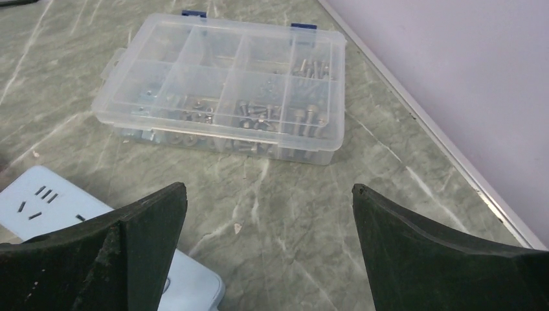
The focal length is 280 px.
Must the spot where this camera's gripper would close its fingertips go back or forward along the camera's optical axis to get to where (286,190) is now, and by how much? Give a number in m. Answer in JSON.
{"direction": "forward", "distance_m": 0.085}

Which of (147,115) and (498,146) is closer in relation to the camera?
(147,115)

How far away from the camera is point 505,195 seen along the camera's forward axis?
0.841ft

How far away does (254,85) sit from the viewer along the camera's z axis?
258mm

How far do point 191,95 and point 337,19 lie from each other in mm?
227

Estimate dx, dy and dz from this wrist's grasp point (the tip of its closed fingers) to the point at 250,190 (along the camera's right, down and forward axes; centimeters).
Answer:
(-1.8, 1.1, 8.5)

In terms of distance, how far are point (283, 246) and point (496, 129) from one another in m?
0.215

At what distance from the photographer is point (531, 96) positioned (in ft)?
0.708

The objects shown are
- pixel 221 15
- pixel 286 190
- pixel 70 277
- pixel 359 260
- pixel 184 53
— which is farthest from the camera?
pixel 221 15

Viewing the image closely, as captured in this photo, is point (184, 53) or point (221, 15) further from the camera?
point (221, 15)

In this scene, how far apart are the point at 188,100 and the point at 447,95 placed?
10.16 inches

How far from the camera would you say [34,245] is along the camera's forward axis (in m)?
0.066

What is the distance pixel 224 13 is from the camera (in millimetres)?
366

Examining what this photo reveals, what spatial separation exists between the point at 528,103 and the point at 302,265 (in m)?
0.218

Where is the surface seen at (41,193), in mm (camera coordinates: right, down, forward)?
(-170, 28, 198)

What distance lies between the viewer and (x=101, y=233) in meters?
0.080

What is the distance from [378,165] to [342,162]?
32mm

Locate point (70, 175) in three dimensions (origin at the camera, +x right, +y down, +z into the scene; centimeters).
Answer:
(-17.8, 1.8, 23.7)

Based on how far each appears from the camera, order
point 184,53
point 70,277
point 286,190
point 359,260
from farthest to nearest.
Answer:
point 184,53
point 286,190
point 359,260
point 70,277

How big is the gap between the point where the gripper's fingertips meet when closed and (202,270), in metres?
0.073

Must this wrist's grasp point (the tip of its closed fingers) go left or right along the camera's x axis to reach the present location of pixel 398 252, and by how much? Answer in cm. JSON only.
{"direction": "right", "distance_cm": 4.5}

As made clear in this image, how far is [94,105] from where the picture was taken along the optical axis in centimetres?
21.9

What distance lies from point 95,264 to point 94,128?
230 mm

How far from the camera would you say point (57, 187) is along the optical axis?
20.1cm

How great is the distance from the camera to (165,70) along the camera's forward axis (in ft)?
0.823

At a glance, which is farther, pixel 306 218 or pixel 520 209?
pixel 520 209

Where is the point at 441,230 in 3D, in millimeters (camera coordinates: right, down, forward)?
(49, 23, 85)
